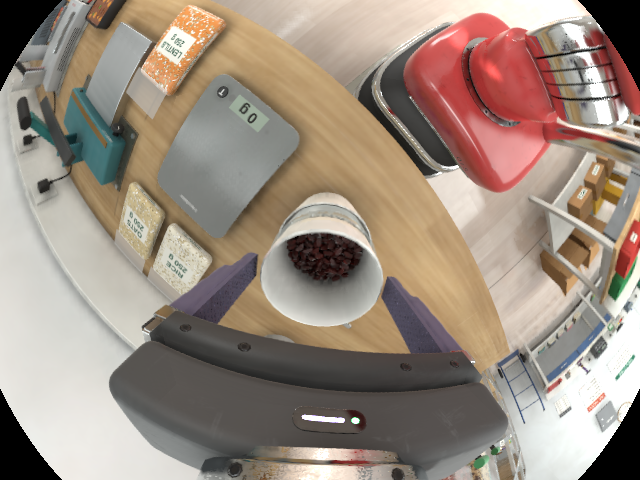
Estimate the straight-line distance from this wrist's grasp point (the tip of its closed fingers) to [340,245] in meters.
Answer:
0.05

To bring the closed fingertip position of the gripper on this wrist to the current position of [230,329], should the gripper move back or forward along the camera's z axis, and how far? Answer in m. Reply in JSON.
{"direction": "back", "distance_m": 0.135}

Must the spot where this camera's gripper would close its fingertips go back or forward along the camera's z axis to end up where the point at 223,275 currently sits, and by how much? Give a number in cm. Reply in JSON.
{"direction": "back", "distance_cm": 6.9}

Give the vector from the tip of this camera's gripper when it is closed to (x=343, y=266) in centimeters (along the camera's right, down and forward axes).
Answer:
(2.6, -0.6, 3.8)

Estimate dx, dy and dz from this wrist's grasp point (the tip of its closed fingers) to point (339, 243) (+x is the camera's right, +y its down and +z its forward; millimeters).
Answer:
(20, -32, 24)

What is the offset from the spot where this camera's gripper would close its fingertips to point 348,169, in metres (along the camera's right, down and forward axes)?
(0.039, -0.135, 0.081)

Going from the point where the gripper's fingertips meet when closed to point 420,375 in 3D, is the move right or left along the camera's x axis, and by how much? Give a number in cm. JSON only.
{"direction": "right", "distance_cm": 3.5}

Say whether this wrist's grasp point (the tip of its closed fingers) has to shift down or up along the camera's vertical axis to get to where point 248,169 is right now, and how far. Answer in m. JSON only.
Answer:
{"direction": "up", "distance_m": 0.135}

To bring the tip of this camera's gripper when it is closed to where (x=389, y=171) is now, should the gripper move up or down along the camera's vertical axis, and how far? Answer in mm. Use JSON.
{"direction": "up", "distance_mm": 134}

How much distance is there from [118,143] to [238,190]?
0.29m

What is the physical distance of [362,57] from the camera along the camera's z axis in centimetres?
80.9

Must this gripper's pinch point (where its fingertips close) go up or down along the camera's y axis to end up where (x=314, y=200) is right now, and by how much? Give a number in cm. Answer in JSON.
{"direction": "up", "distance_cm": 8.1}

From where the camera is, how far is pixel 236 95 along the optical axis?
0.23 m

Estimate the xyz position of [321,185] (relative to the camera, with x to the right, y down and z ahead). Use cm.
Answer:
(0.2, -7.8, 29.9)

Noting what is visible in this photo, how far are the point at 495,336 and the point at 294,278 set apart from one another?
0.66 meters

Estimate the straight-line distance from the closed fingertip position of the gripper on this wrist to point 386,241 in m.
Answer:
0.17

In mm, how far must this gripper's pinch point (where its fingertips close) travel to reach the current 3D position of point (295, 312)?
50

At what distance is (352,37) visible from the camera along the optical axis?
2.473 ft

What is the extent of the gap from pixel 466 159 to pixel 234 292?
417mm

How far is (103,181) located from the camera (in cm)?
25.9
